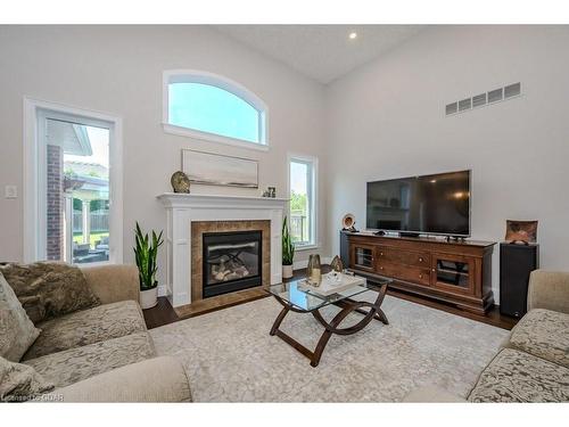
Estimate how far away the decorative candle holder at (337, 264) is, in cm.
238.7
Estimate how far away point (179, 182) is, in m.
3.074
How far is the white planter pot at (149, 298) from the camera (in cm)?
273.2
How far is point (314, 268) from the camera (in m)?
2.197
